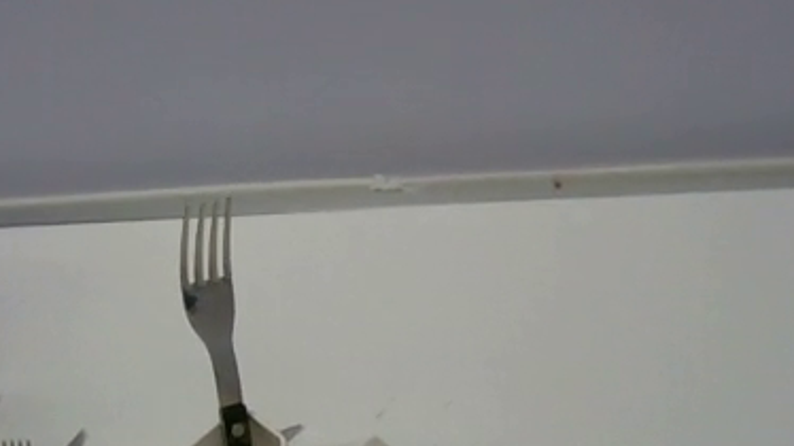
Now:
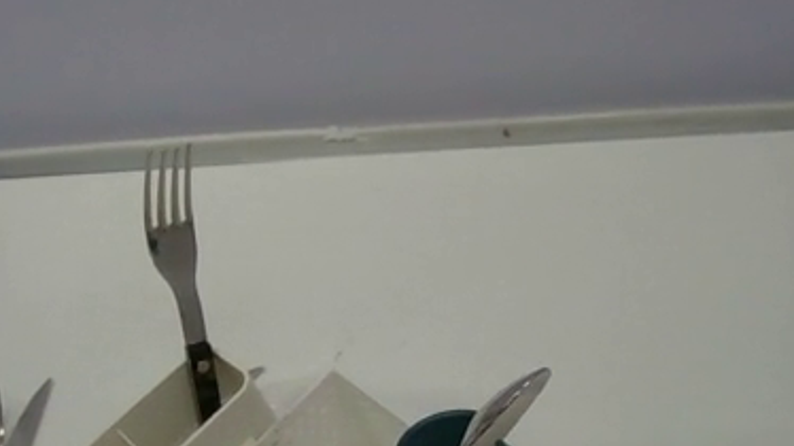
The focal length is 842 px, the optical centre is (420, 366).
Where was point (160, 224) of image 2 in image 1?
[196, 280]
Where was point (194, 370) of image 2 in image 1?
[228, 434]
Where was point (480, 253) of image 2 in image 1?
[530, 311]
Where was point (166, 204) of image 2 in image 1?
[204, 260]
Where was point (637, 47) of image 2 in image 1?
[697, 99]
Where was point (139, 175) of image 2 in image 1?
[177, 228]
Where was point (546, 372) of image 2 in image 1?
out of view
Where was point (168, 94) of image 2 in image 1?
[213, 143]
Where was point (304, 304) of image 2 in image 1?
[345, 361]
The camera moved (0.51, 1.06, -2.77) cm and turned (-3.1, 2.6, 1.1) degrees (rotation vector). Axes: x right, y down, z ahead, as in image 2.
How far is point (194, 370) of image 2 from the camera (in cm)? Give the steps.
Match in image 1: (228, 434)
Lens distortion: small
Corrected for the turn = (228, 434) rotated by (3.1, -2.6, -1.1) degrees = (189, 393)
Parallax in y = 393 − 370 = 23 px
Pixels from centre = 393 − 366 = 27 px
Depth = (focal length × move down − pixels from centre × move ahead) / parallax = (842 × 1.06 − 27 × (-2.77)) / 23 = (892.52 − (-74.79)) / 23 = 967.31 / 23 = 42.1 cm
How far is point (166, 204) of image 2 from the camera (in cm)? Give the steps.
Match in image 1: (204, 260)
Lens distortion: small
Corrected for the turn = (204, 260) rotated by (3.1, -2.6, -1.1) degrees = (158, 216)
Parallax in y = 216 − 204 = 12 px
Pixels from centre = 216 − 366 = -150 px
Depth = (focal length × move down − pixels from centre × move ahead) / parallax = (842 × 1.06 − (-150) × (-2.77)) / 12 = (892.52 − 415.5) / 12 = 477.02 / 12 = 39.8 cm
